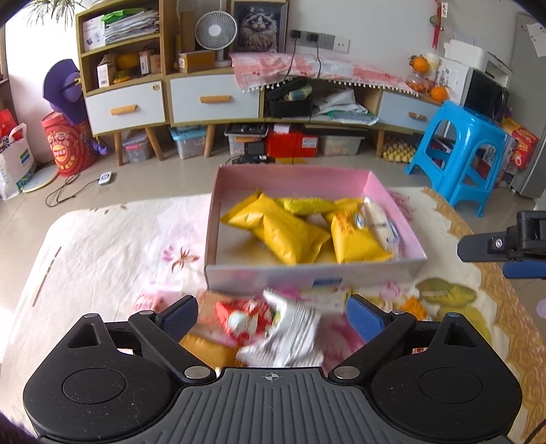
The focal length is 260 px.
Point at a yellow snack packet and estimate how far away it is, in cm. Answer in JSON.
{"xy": [294, 239], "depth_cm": 28.3}
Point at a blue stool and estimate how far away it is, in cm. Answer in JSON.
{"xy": [474, 131], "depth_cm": 72.2}
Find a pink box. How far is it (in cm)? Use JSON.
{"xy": [243, 252], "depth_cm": 31.1}
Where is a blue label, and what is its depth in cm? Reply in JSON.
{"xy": [330, 281], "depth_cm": 26.3}
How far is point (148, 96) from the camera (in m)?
0.827
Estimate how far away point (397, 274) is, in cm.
27.1
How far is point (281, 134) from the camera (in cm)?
106.2
